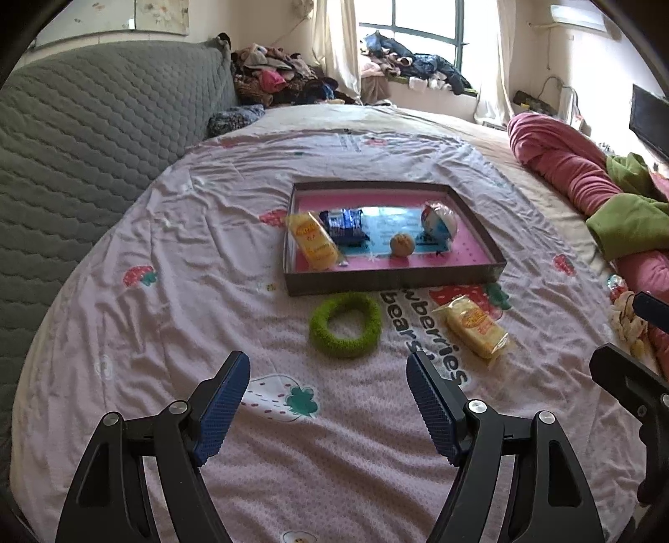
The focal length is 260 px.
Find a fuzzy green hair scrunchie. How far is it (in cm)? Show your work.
Location: (338, 347)
Opposite edges: (309, 325), (381, 325)
Span in the image = 381 - 309 = 72 px
Real span ≈ 7.3 cm
Depth = focal length × real span / span in the image = 260 × 7.3 / 72 = 26.4 cm
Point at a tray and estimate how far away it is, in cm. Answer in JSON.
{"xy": [314, 195], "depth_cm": 45.1}
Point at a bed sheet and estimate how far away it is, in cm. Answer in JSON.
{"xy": [182, 285], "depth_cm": 30.8}
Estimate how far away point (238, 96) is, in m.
1.249
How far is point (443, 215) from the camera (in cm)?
33.8
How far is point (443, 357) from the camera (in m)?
0.243
